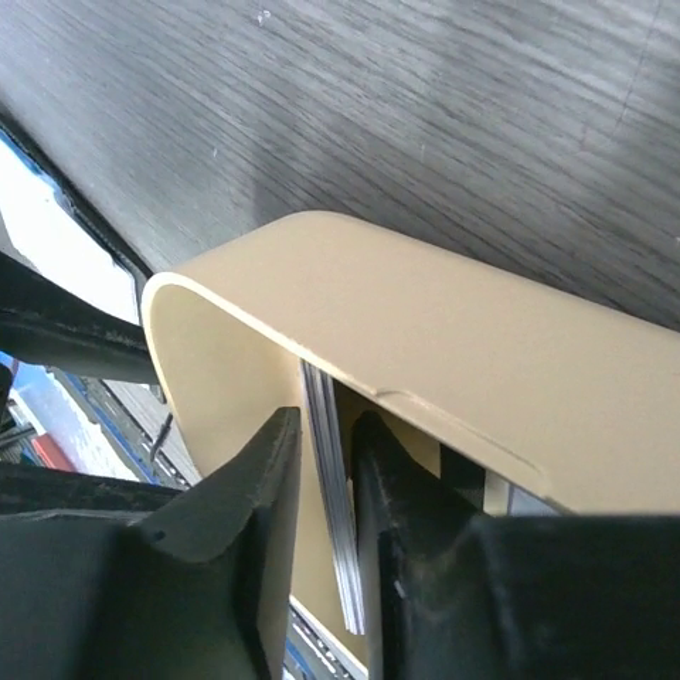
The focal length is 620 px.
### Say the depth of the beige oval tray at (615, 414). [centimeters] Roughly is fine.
8 cm

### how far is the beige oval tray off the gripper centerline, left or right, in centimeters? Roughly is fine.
right: 4 cm

